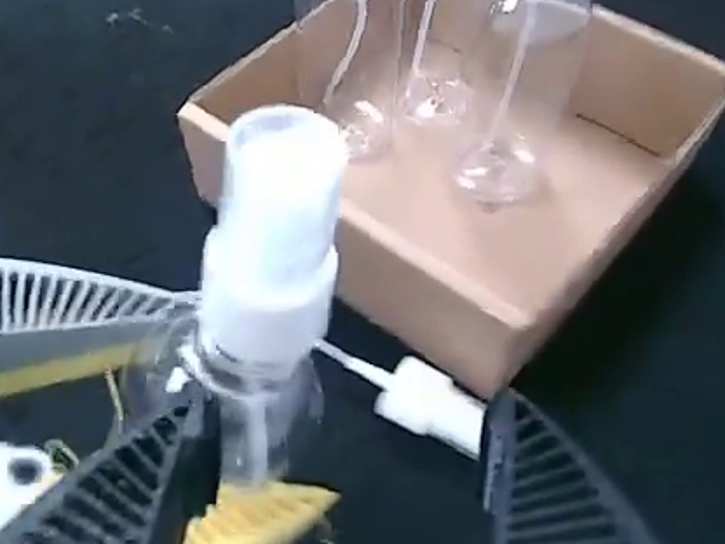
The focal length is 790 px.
- 3D distance between point (366, 518) and the box near (495, 307): 8.1cm
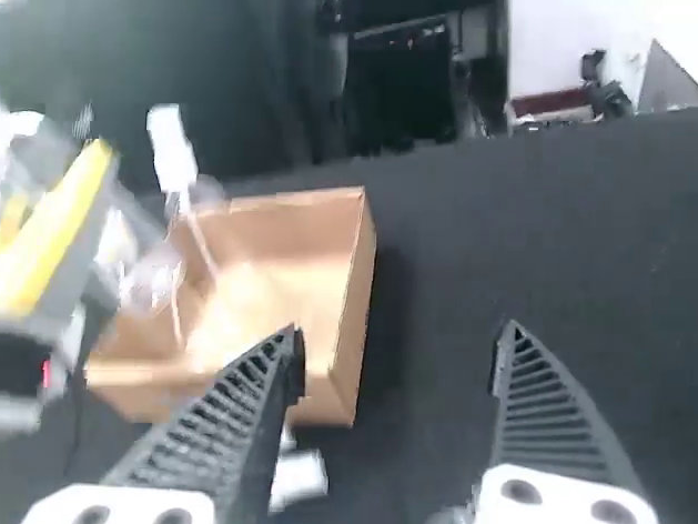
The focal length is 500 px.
- 3D distance between point (124, 380) and the box near (325, 274): 15.0cm
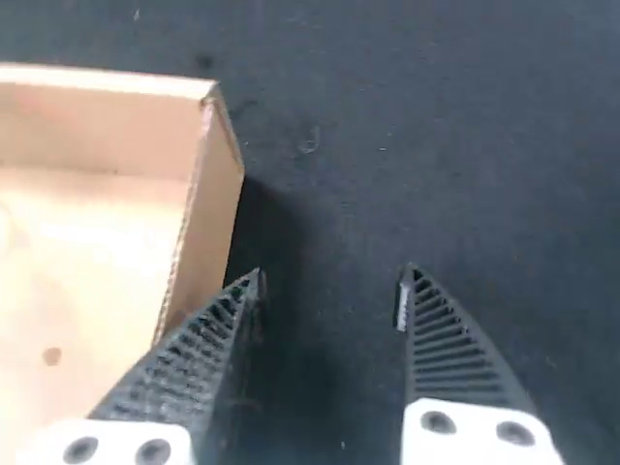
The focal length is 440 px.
- 3D distance between point (120, 143) and the box wall near (208, 208): 4.9cm
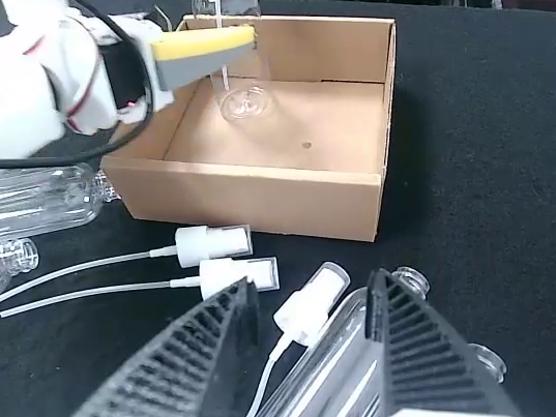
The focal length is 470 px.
- 3D distance between the uncapped bottle near (317, 396) and point (82, 214): 18.8cm
